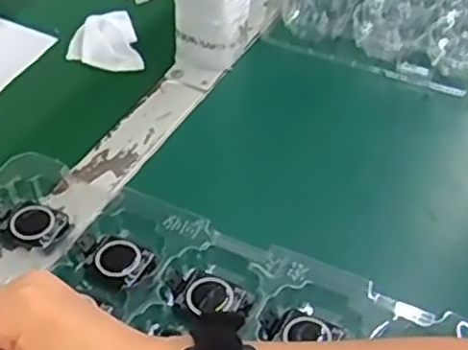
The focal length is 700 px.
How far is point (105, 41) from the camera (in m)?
0.604
